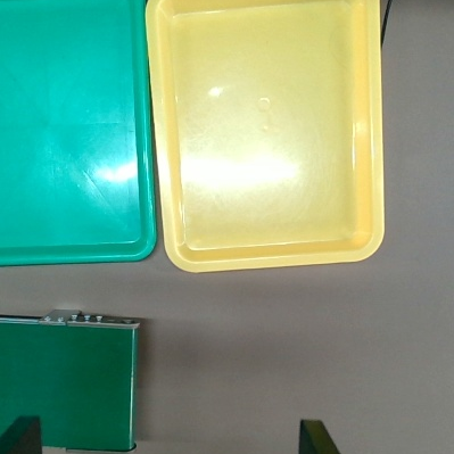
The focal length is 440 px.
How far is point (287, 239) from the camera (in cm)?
55.7
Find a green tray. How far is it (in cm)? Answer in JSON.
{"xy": [42, 87], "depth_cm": 53.6}
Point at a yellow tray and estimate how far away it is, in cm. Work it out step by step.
Position in the image: (266, 102)
Edges: (156, 134), (382, 128)
Apparent size = sqrt((382 - 156)^2 + (134 - 128)^2) = 226 px
Actual size ≈ 26.4 cm
Depth = focal length * actual size / apparent size = 440 * 26.4 / 226 = 51.4 cm
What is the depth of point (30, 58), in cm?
53.2
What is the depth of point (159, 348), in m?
0.58
